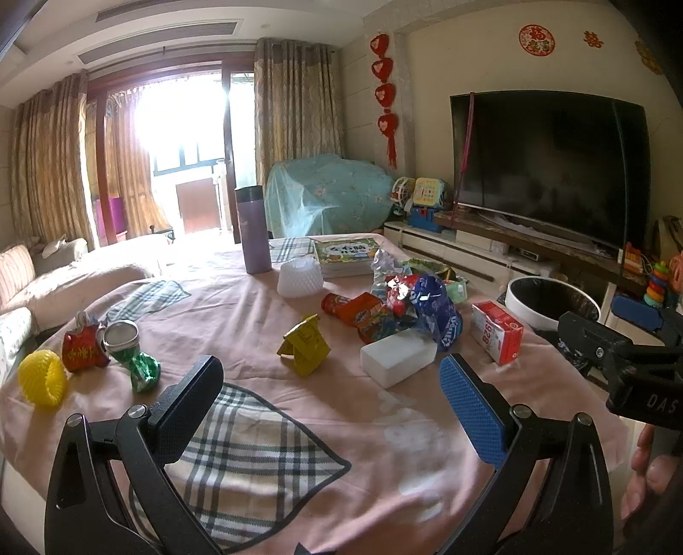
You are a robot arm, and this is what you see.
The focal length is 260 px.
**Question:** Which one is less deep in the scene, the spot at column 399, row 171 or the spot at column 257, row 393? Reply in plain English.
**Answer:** Pretty sure it's the spot at column 257, row 393.

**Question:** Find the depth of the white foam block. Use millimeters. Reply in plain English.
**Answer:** Looks like 257 millimeters.

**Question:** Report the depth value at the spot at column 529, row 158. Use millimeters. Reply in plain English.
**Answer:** Its depth is about 950 millimeters.

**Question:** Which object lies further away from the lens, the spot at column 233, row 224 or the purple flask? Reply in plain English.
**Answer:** The farther one is the spot at column 233, row 224.

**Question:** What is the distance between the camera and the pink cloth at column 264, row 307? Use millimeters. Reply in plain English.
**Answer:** About 430 millimeters from the camera.

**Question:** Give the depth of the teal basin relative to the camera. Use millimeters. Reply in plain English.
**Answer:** I can't tell, because I don't see any teal basin.

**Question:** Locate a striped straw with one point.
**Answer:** I don't see any striped straw in this image.

